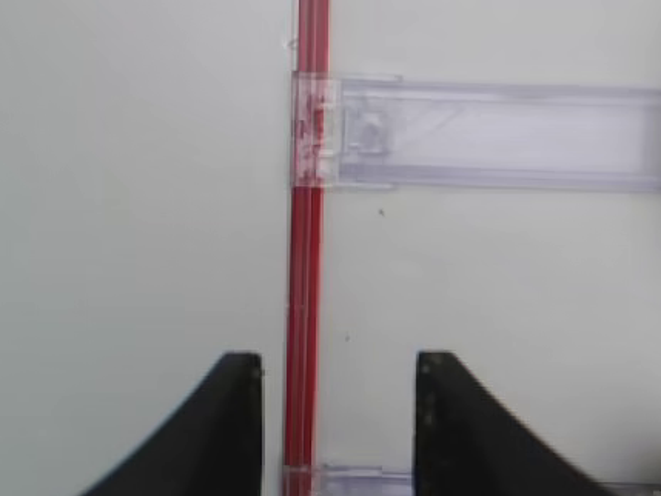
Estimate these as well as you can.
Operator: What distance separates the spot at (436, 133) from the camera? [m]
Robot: ~0.255m
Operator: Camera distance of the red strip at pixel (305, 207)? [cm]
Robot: ~26.1cm
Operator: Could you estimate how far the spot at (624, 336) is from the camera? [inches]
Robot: ~10.5in
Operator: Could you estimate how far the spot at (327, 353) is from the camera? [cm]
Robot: ~27.1cm
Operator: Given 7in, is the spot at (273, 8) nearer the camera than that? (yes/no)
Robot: No
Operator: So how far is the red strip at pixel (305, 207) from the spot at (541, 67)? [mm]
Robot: ~92mm
